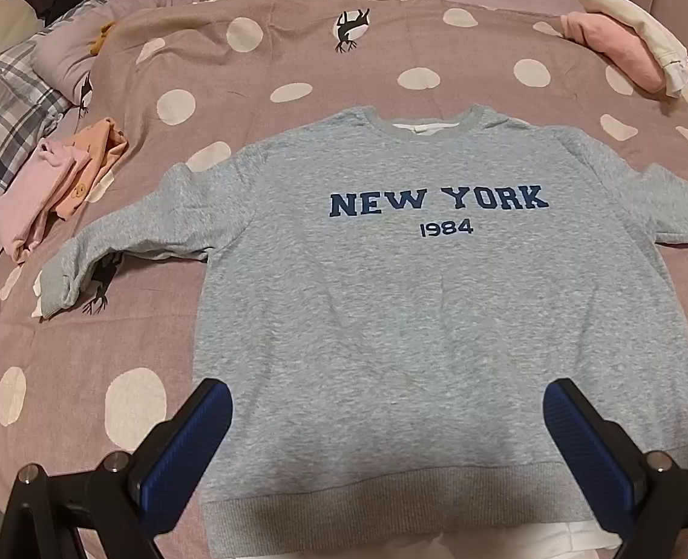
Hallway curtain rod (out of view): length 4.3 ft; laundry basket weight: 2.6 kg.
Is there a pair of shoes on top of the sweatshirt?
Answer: No, there are no shoes.
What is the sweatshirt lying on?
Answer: A spotted bed cover
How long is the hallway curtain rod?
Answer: The hallway curtain rod is 4.3 ft long.
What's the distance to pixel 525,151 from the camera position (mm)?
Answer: 381 millimetres
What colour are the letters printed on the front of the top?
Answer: Navy blue
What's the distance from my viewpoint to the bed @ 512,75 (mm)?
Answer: 501 millimetres
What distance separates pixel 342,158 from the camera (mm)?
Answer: 403 millimetres
